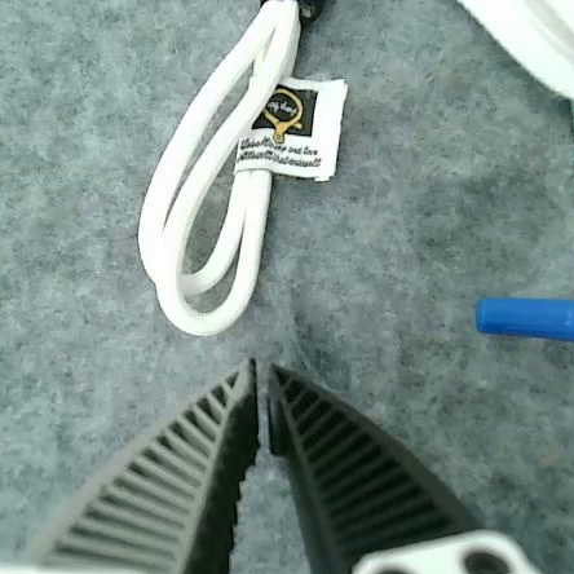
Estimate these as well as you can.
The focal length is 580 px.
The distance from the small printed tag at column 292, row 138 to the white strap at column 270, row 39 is 2.8 centimeters.
